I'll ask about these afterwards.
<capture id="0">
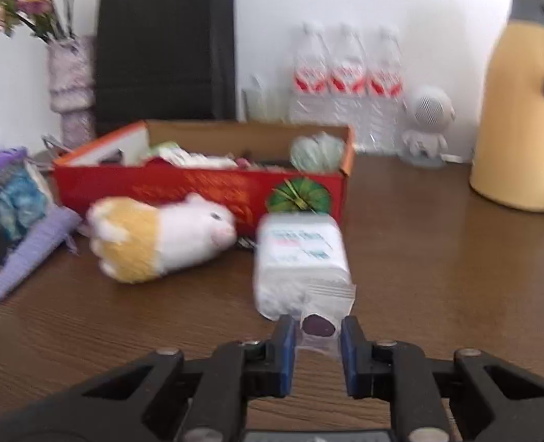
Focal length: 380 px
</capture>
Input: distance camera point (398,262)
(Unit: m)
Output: 0.33
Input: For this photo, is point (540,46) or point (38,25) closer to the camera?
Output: point (540,46)
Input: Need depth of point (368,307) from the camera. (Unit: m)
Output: 0.27
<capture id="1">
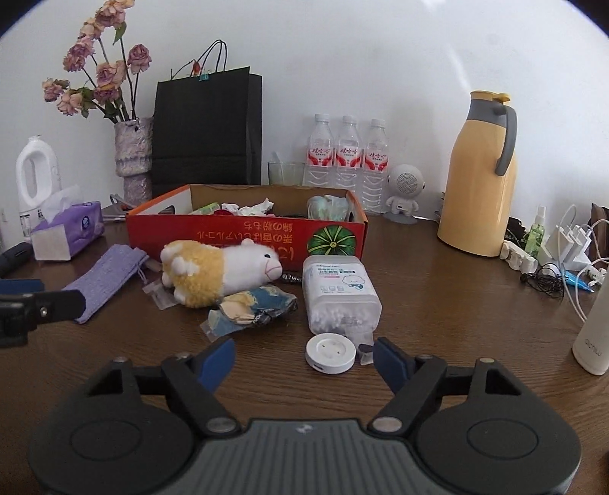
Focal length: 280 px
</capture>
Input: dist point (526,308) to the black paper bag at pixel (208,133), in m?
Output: 0.66
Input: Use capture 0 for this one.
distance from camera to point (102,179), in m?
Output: 0.37
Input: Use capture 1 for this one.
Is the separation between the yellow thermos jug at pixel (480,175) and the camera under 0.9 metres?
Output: Yep
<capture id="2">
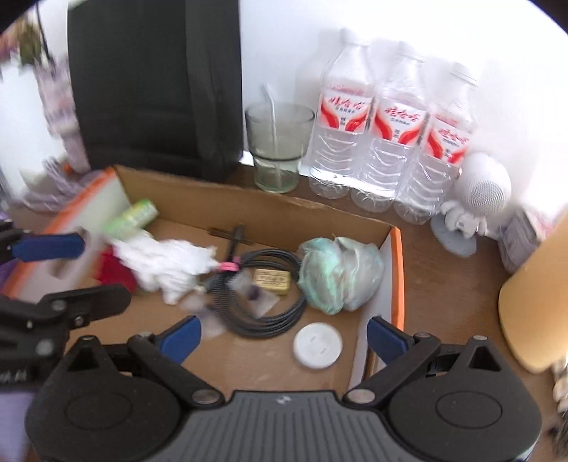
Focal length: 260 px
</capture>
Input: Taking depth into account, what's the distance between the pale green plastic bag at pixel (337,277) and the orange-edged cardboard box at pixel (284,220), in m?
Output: 0.08
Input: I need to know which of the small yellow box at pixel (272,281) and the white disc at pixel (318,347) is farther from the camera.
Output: small yellow box
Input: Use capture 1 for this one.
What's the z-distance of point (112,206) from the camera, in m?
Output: 0.63
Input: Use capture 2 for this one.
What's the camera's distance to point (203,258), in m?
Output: 0.24
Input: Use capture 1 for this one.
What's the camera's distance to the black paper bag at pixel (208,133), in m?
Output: 0.53
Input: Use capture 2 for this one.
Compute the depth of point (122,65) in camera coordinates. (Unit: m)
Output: 0.21
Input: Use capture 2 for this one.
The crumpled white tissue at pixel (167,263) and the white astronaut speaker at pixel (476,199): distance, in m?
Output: 0.35
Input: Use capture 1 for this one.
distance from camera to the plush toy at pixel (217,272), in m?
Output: 0.25
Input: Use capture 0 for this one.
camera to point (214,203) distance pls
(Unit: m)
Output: 0.36
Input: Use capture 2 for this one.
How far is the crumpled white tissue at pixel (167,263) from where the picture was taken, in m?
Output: 0.23
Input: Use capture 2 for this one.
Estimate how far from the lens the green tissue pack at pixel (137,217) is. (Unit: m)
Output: 0.26
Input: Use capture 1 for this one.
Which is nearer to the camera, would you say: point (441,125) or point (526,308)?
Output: point (526,308)
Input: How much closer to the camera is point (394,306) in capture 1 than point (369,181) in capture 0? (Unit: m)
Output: 0.22
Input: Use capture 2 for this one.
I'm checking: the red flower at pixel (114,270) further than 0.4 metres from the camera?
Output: Nope
